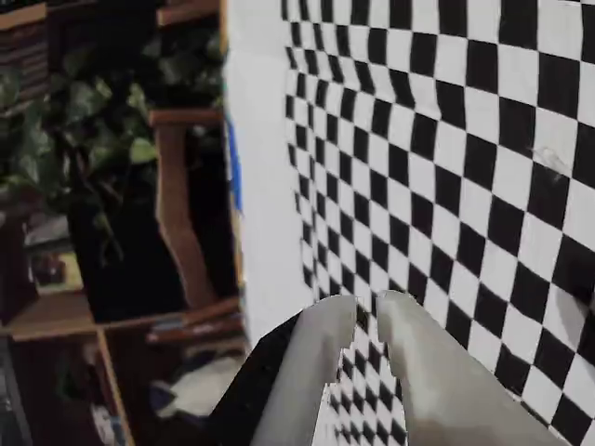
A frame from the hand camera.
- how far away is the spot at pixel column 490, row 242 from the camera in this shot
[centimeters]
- About 20.1 centimeters.
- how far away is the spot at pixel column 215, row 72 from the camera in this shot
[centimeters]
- About 94.1 centimeters.
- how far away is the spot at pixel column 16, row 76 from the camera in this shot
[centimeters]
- About 78.1 centimeters.
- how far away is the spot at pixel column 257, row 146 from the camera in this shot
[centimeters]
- About 49.7 centimeters.
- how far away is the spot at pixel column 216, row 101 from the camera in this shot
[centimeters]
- About 98.6 centimeters.
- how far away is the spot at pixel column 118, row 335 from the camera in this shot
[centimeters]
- About 126.9 centimeters.
